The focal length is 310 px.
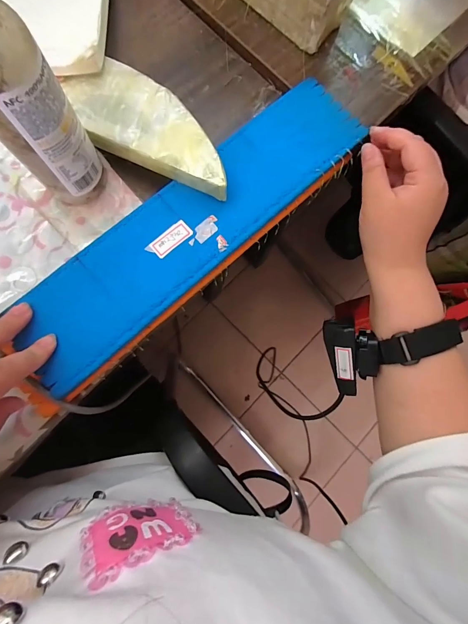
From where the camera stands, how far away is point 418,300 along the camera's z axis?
10.42 inches

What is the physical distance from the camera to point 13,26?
0.151 m

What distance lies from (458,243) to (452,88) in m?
0.221

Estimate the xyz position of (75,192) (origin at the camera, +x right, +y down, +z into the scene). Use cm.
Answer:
(-13.2, -10.0, 25.6)

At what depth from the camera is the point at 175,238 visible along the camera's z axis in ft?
0.841

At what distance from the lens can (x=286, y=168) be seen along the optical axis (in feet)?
0.896

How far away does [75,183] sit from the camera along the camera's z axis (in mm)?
247

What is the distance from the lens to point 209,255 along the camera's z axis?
0.256m

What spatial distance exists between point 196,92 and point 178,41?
59 millimetres

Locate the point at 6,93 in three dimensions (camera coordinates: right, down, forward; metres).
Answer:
(-0.120, -0.116, 0.161)

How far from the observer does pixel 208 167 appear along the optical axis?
0.243 meters

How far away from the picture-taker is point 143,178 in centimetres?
28.8

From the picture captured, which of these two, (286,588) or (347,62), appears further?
(347,62)

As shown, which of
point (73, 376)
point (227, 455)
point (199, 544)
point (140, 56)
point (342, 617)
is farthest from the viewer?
point (227, 455)

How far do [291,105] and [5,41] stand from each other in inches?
8.70

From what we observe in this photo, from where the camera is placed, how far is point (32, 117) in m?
0.180

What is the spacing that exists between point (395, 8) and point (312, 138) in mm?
201

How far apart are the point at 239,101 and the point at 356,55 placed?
0.130 meters

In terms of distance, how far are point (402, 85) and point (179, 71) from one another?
22.4 cm

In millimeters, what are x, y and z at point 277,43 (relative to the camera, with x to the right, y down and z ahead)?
(44, -271, 305)

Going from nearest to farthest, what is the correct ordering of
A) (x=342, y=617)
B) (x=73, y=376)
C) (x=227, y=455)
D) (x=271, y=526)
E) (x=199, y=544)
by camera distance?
(x=342, y=617)
(x=199, y=544)
(x=271, y=526)
(x=73, y=376)
(x=227, y=455)

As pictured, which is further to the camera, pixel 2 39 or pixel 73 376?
pixel 73 376

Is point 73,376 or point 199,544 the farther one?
point 73,376
